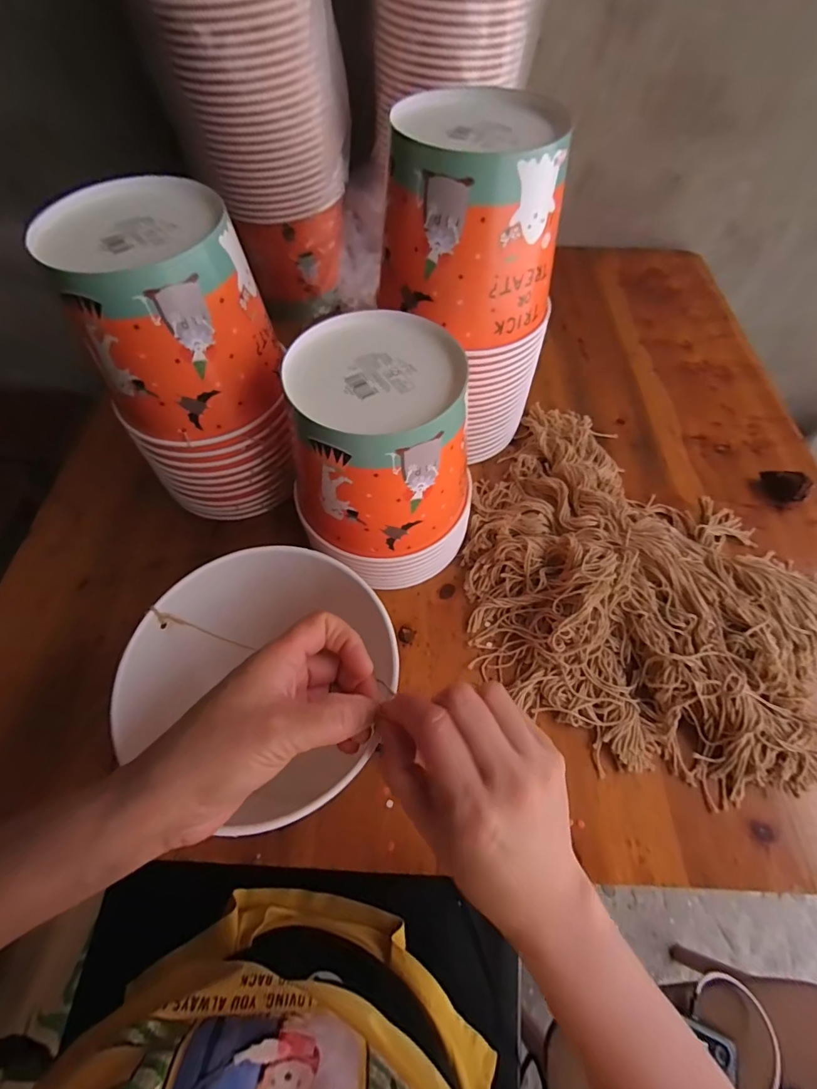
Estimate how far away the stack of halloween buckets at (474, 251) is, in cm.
43.5
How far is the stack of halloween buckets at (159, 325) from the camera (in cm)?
40.7
